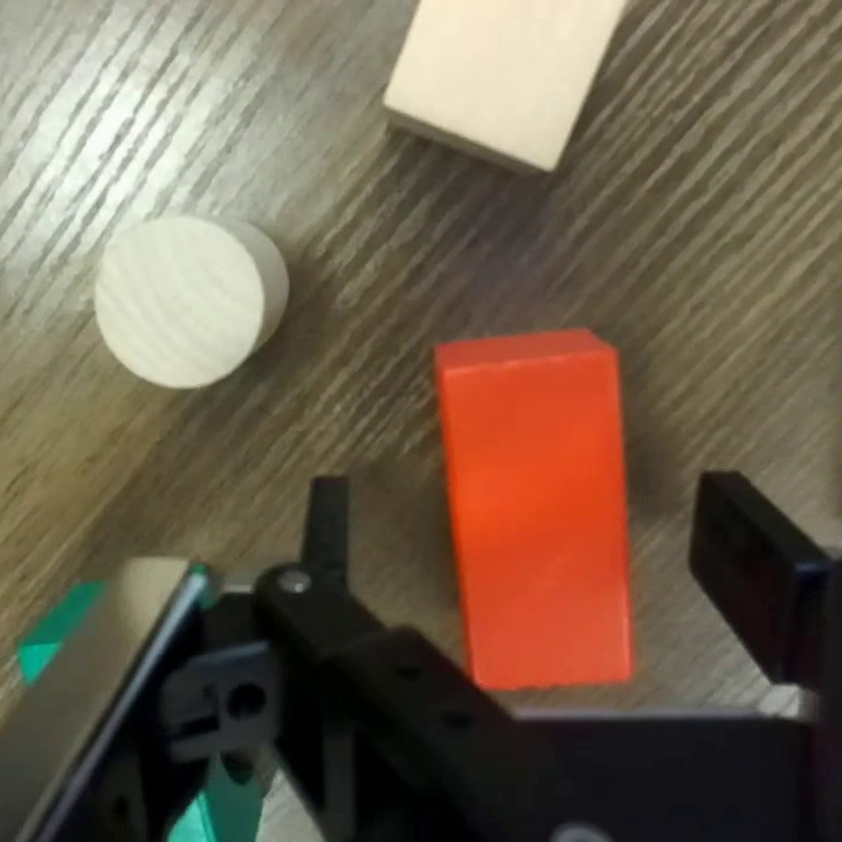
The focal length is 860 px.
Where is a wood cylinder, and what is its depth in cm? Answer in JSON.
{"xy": [181, 303], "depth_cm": 13.9}
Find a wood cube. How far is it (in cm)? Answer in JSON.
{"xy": [503, 75], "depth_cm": 13.1}
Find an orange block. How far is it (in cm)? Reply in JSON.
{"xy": [539, 515], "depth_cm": 14.2}
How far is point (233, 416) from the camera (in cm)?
17.7
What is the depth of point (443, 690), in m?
0.090
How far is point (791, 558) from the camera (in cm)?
13.1
